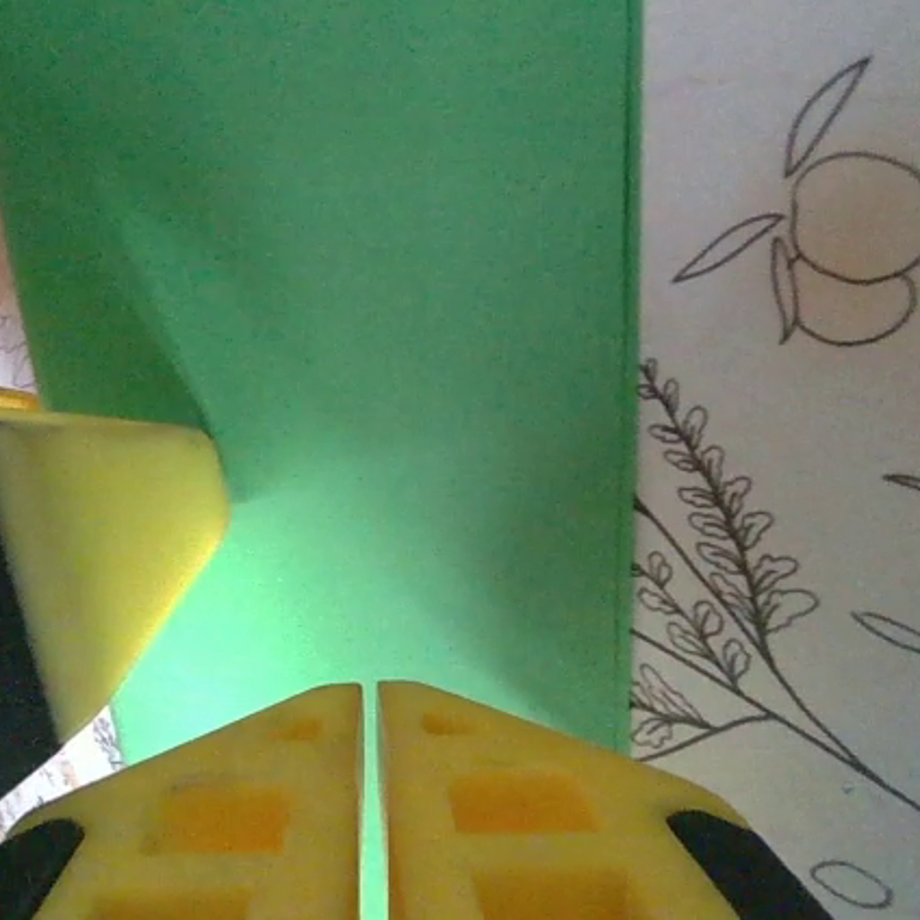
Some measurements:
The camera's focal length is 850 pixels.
Input: In the gripper's own coordinates, how far up or down is the green sheet at (313, 122) from its approach axis? Give it in inches. Answer in a sentence.
Output: You need 2.4in up.
Input: Would you say the paper at (842, 571) is left or right of the gripper? Tell me briefly.
Output: Right, no doubt.
Input: Determine if the end effector, advanced 2in along its pointing direction, would still be short of the green sheet at (313, 122). (yes/no)
Output: No.
